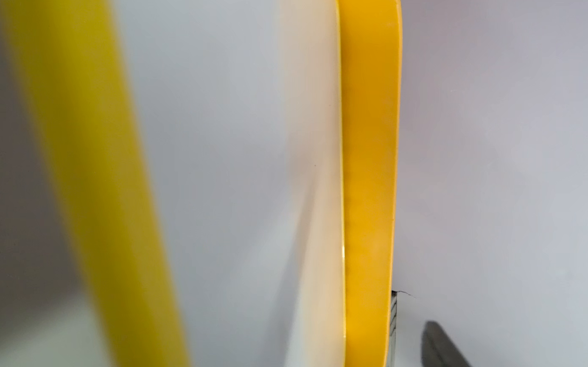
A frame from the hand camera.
farther from viewpoint point (499, 250) vs point (506, 96):
Point (499, 250).
measured depth of point (383, 203):
20.6 centimeters.
distance camera to point (355, 212):
22.0 centimeters.
lens-to-point (544, 165) distance:
34.6 centimeters.
point (483, 73) depth estimate:
35.3 centimeters.
